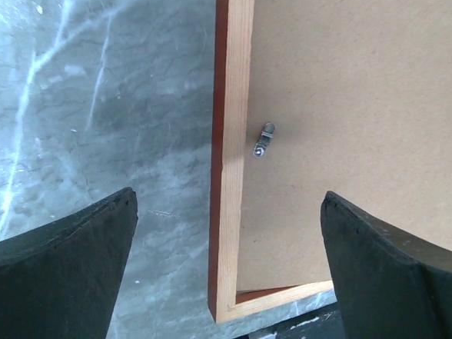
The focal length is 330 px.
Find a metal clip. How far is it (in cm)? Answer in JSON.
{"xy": [262, 144], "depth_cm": 20.5}
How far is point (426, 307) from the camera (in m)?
0.064
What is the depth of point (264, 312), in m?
0.279
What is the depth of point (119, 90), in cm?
17.5
